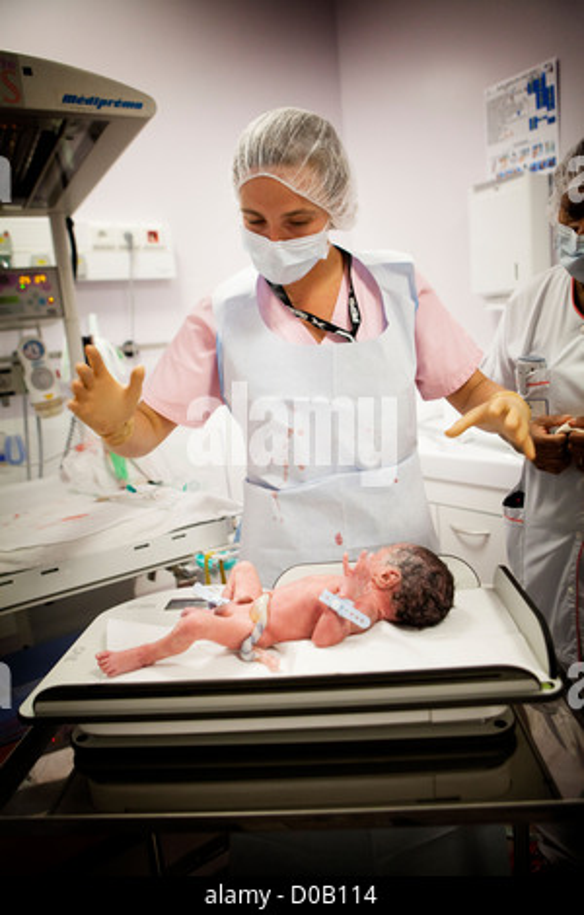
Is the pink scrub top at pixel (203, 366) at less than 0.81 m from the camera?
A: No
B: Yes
A
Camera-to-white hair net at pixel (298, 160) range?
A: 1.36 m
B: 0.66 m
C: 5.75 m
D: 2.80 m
A
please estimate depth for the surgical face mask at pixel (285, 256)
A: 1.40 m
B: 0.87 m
A
